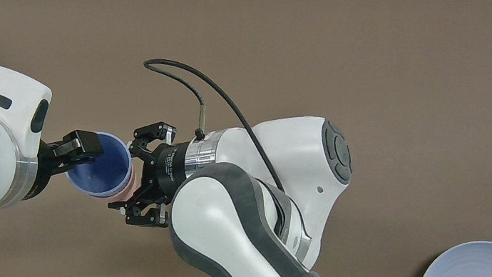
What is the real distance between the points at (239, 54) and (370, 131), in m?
0.272
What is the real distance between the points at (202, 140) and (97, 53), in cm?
41.7
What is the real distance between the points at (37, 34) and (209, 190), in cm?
62.5
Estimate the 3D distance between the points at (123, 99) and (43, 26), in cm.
20.0
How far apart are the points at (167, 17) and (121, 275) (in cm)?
47.4
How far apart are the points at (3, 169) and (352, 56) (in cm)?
70.1
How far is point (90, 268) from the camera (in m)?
0.847
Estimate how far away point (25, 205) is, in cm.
85.5
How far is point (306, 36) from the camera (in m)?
0.892
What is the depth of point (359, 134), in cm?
87.6
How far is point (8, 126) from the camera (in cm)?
42.3
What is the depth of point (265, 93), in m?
0.883
